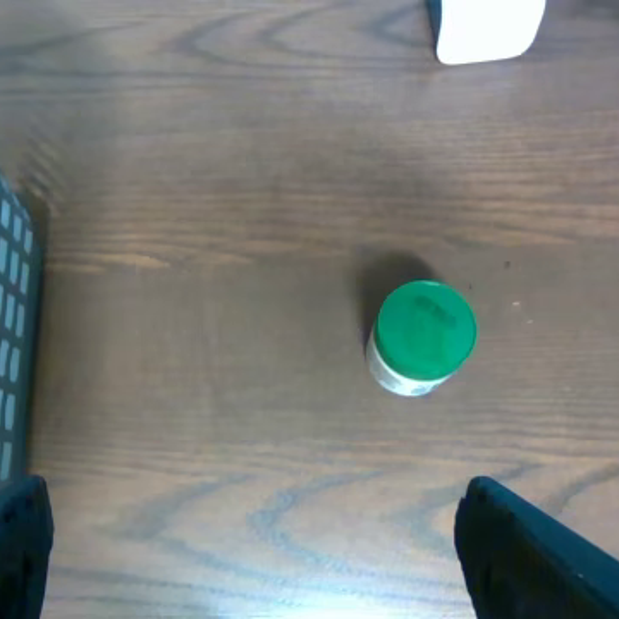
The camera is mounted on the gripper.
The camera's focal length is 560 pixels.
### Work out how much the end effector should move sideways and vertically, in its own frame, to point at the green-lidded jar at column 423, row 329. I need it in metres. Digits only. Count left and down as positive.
(-0.116, 0.103)

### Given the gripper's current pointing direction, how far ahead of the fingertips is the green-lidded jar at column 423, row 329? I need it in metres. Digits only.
0.259

